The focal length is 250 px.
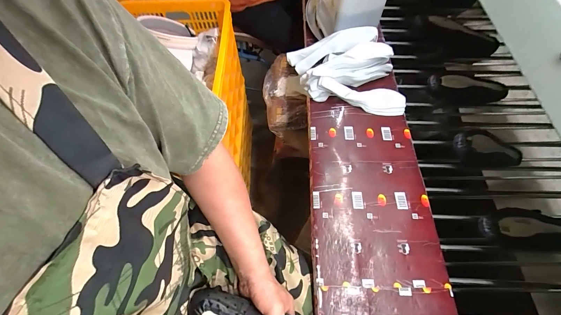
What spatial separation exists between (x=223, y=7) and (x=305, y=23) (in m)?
0.327

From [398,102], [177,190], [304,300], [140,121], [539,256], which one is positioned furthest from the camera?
[539,256]

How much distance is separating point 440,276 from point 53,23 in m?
0.632

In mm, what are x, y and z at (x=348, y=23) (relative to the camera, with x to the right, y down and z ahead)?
(196, -391, 732)

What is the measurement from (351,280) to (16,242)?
0.472 meters

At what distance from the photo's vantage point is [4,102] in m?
0.146

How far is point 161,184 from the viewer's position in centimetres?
26.1

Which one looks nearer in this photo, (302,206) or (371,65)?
(371,65)

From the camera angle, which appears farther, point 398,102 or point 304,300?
point 398,102

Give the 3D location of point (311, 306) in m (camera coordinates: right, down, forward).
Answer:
(0.059, 0.281, 0.475)

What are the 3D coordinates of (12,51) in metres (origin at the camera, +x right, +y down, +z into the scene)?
(-0.157, -0.062, 0.148)

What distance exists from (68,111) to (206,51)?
820 millimetres

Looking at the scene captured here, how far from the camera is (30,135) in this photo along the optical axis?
157mm

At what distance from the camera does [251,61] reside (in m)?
1.911

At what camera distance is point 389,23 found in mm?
914

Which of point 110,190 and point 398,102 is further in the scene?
point 398,102

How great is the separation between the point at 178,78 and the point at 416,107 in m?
0.690

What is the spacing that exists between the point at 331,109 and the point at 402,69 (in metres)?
0.338

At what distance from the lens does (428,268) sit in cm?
48.3

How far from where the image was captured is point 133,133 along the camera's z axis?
232mm

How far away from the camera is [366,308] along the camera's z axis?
45.5cm

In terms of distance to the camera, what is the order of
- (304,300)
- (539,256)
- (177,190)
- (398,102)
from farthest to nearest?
(539,256)
(398,102)
(304,300)
(177,190)

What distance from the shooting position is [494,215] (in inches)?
19.92
